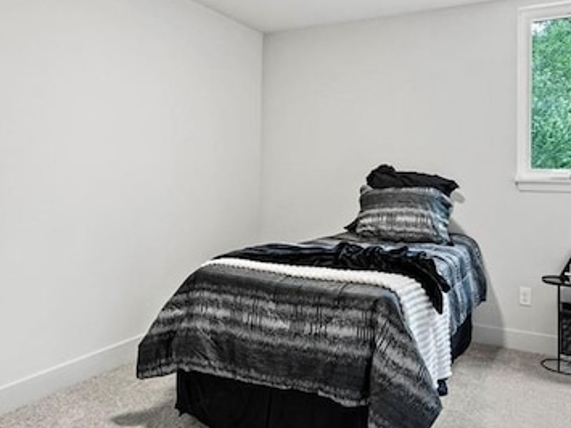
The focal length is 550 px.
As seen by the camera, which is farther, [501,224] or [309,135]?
[309,135]

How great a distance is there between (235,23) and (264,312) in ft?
9.16

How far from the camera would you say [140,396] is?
2.90 meters

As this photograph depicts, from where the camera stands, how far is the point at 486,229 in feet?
12.3

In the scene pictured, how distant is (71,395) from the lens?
9.69ft

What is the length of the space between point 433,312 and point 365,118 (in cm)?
216

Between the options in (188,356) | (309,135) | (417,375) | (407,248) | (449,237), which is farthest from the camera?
(309,135)

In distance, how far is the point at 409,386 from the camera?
1.97 meters

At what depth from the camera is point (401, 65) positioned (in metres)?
3.99

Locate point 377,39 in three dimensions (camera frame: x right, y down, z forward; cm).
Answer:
(71, -135, 408)

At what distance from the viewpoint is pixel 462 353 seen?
3.55 m

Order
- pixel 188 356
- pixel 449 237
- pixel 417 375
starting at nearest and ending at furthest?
pixel 417 375 → pixel 188 356 → pixel 449 237

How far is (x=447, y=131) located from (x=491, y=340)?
1.48 m

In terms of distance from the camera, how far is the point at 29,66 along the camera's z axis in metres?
2.75

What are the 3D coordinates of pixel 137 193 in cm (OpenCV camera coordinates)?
(-92, -13, 346)

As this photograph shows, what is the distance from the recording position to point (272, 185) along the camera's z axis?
15.3ft

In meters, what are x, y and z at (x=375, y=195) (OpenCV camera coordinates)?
(0.61, -0.13, 3.66)

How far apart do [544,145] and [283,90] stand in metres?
2.09

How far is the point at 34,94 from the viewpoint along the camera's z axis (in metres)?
2.78

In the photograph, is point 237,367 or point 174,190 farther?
point 174,190

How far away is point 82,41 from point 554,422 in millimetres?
3080

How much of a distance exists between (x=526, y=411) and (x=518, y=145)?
5.74 ft
